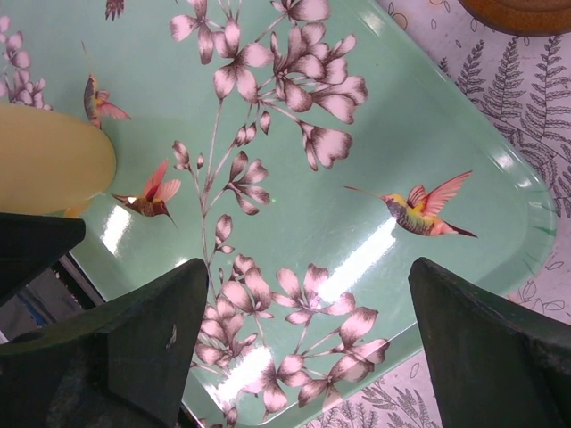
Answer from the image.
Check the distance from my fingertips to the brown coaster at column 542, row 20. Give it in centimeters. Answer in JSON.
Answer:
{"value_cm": 17.4}
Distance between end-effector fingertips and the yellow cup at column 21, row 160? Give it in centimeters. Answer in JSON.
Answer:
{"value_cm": 20.7}
